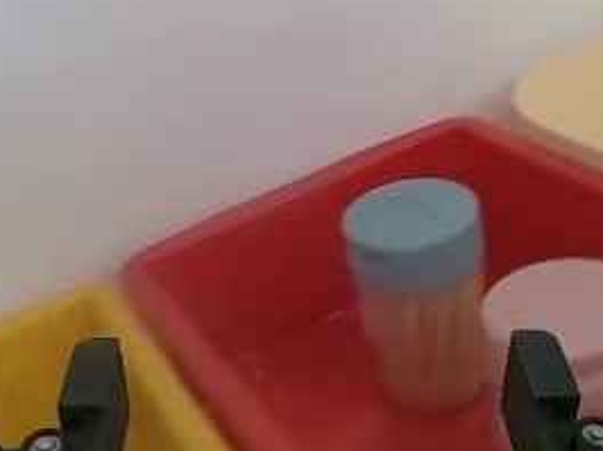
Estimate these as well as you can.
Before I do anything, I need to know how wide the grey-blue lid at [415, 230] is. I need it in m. About 0.048 metres.
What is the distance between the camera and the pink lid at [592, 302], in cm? Depth: 28.5 centimetres.
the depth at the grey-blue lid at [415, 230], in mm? I'd estimate 325 millimetres.
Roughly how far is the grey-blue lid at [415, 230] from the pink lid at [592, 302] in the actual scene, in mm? ~70 millimetres
